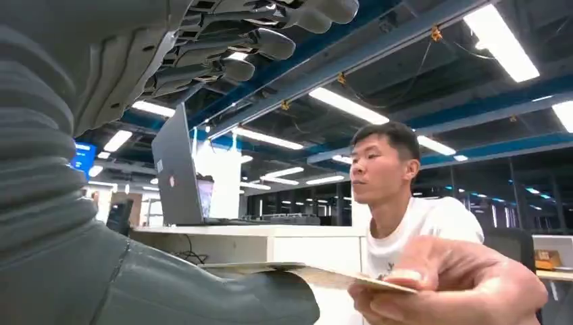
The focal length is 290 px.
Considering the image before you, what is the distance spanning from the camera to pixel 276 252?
38.7 centimetres

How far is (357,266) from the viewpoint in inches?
18.60

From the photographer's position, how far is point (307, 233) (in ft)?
1.39

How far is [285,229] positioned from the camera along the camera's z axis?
1.318 ft
